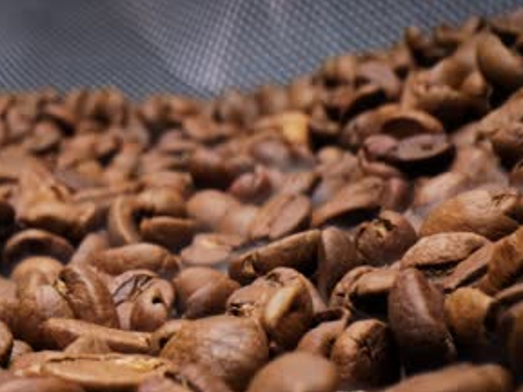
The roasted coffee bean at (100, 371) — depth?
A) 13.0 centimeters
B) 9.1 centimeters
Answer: B)
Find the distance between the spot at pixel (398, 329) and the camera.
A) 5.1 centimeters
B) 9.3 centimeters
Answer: B)
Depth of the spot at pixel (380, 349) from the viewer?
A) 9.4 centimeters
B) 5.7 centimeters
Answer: A)
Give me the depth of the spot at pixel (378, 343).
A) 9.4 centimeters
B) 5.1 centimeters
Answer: A)
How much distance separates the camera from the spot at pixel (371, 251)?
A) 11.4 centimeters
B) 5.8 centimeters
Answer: A)
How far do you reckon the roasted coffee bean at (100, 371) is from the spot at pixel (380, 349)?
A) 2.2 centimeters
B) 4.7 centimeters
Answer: A)
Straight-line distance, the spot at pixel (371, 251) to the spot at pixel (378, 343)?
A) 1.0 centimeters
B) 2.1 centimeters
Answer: B)
